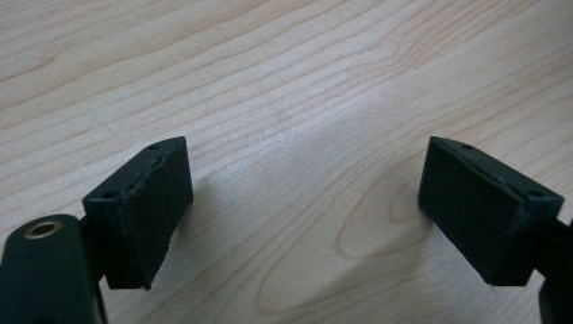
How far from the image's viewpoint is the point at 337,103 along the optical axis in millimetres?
118

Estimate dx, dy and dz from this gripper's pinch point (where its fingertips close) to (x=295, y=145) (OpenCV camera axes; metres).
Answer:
(-0.007, -0.008, -0.001)

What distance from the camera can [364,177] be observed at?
10.6 cm

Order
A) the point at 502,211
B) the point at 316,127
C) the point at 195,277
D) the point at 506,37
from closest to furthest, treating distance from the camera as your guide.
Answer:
the point at 502,211, the point at 195,277, the point at 316,127, the point at 506,37

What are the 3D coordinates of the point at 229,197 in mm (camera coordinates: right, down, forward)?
(-20, 12, 102)

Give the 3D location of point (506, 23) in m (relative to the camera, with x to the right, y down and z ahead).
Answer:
(0.105, -0.066, 0.139)

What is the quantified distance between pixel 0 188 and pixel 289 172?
101mm

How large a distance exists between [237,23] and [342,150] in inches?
3.10

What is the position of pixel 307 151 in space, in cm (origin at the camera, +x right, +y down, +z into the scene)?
(0.8, -0.4, 10.9)

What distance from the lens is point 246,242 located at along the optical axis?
96mm

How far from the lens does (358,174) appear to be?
0.347 feet

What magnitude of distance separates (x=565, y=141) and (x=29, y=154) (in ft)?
0.67

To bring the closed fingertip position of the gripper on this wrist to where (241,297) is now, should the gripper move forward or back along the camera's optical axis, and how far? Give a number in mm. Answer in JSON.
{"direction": "back", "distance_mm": 23}

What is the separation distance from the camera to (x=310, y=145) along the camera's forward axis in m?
0.11

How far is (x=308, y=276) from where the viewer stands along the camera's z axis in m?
0.09

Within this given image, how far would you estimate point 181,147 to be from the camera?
0.09m

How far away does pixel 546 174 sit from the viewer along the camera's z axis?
0.11 metres

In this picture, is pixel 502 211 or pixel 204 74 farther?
pixel 204 74

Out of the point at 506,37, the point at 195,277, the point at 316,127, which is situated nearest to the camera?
the point at 195,277

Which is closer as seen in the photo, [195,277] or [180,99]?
[195,277]

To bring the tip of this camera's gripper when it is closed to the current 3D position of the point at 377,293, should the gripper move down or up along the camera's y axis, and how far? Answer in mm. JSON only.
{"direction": "down", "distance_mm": 38}

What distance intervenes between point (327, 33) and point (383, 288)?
0.355 ft

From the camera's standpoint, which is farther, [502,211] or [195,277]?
[195,277]

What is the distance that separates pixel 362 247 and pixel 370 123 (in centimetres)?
4.8

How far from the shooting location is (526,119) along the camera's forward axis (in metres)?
0.12

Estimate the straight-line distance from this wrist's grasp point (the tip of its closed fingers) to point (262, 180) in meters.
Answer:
0.02

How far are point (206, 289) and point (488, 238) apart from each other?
77 mm
